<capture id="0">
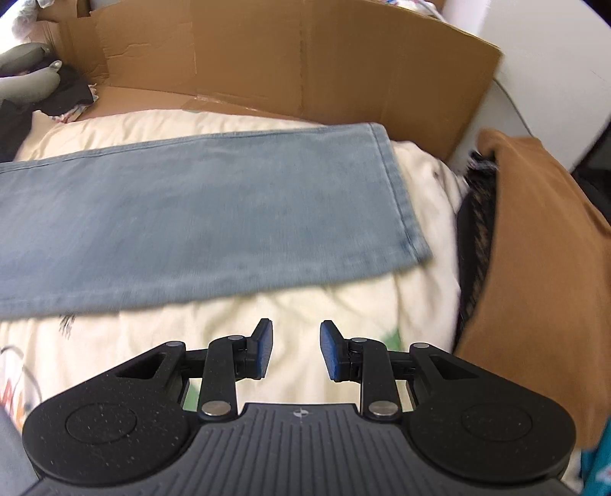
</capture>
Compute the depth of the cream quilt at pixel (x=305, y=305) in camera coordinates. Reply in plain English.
About 9.7 in.
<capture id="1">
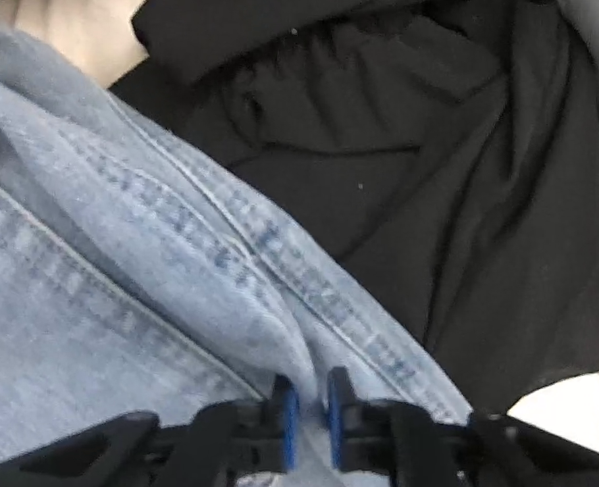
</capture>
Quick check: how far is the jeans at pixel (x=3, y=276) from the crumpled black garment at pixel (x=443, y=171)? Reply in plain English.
~5.6 in
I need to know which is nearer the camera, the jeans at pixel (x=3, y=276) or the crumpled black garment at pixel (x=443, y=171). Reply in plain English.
The closer one is the jeans.
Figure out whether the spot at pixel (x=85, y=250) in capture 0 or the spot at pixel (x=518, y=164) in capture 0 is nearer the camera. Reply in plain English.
The spot at pixel (x=518, y=164) in capture 0 is nearer the lens.
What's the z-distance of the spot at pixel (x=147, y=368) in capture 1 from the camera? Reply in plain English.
Depth: 5.5 in.
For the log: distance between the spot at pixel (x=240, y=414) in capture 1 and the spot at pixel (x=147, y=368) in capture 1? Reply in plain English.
My estimate is 2.1 in.
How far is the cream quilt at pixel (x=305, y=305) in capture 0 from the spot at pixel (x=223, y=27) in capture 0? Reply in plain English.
It's about 16.1 in.
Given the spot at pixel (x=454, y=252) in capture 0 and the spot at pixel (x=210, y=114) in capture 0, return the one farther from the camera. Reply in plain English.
Looks like the spot at pixel (x=210, y=114) in capture 0.
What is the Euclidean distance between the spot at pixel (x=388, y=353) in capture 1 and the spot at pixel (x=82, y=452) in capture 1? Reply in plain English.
It comes to 3.7 in.
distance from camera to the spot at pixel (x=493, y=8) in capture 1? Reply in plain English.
Looks like 5.8 in.
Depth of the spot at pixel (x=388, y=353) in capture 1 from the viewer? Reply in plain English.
Maybe 5.6 in.
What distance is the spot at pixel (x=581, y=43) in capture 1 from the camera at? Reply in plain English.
About 5.8 in.
